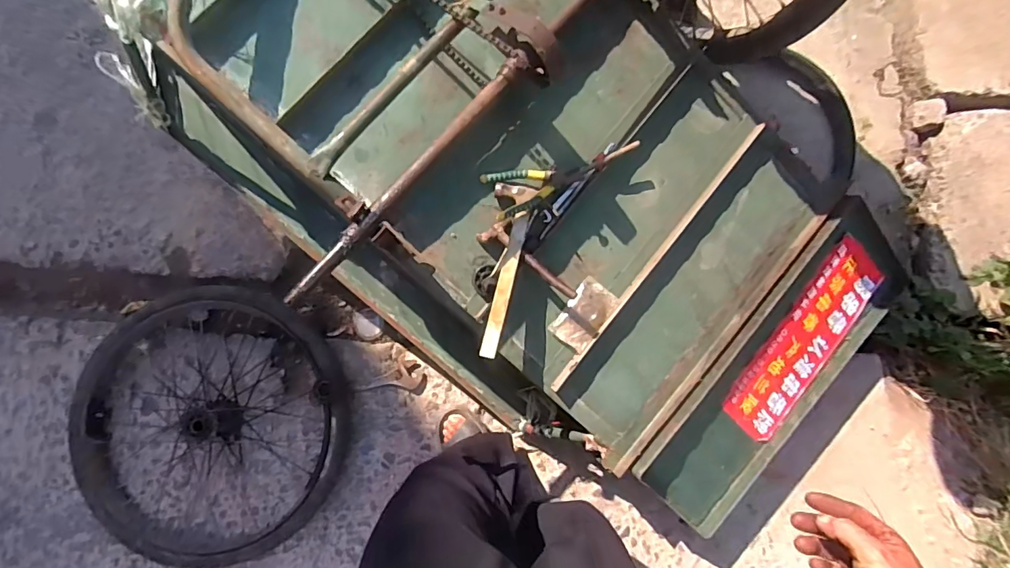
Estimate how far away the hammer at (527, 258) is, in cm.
90.6
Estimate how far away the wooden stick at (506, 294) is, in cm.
88.6
